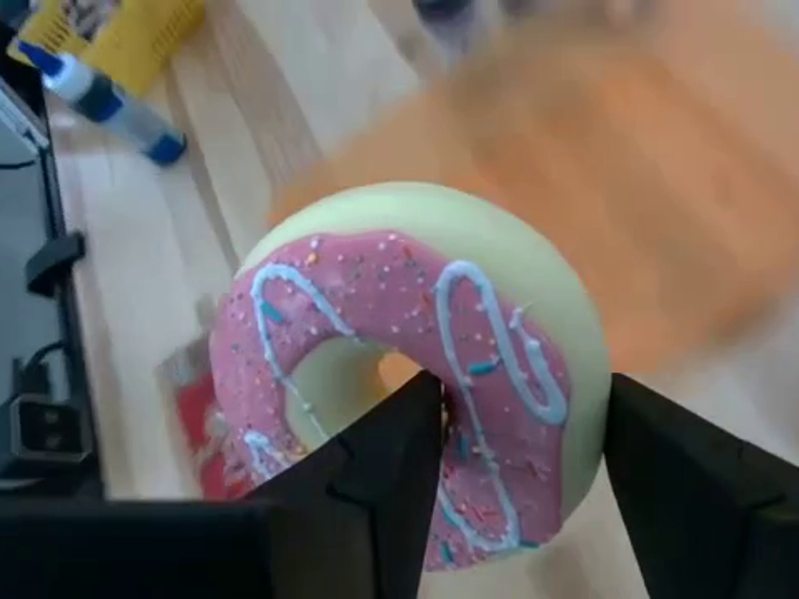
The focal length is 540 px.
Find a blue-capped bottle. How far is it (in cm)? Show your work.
Location: (77, 84)
Endpoints: (88, 117), (113, 81)
Apparent size = sqrt((113 - 88)**2 + (117 - 81)**2) = 44 px
Real size ~ 3.1 cm
Depth = focal length * real size / apparent size = 540 * 3.1 / 44 = 38.0 cm
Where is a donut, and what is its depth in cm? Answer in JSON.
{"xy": [401, 268], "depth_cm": 9.1}
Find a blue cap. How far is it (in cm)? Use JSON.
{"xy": [50, 65], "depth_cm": 36.0}
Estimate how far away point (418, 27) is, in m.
0.407
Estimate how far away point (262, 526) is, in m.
0.036
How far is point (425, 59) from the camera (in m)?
0.394
